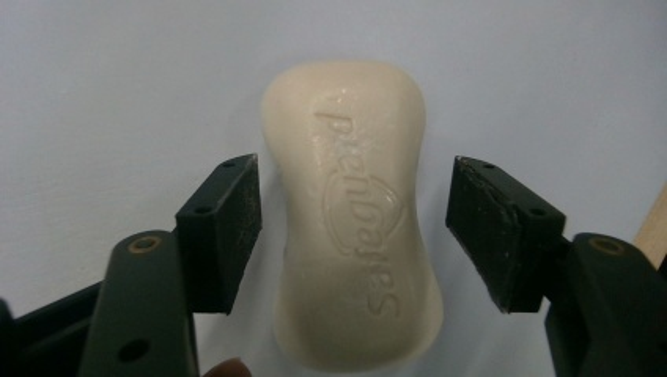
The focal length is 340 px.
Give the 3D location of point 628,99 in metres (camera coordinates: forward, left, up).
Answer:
(0.140, -0.122, 0.037)

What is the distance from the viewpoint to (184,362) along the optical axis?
1.83 inches

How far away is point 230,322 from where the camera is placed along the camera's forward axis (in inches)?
4.70

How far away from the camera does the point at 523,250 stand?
0.073m

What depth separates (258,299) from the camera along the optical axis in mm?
121

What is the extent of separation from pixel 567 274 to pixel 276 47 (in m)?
0.114

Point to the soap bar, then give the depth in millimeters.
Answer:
(354, 212), 95 millimeters

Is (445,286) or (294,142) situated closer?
(294,142)

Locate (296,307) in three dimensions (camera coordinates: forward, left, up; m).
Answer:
(0.097, 0.011, -0.034)

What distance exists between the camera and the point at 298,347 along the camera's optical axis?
98 mm

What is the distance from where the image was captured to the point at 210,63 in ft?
0.408

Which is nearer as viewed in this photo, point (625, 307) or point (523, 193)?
point (625, 307)

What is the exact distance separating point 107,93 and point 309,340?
0.109 meters

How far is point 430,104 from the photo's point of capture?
13.1 cm

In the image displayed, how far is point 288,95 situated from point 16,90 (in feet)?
0.327

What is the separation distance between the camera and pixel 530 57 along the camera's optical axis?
0.137m

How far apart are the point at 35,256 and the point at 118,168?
40mm

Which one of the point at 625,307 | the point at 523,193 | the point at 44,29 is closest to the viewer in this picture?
the point at 625,307
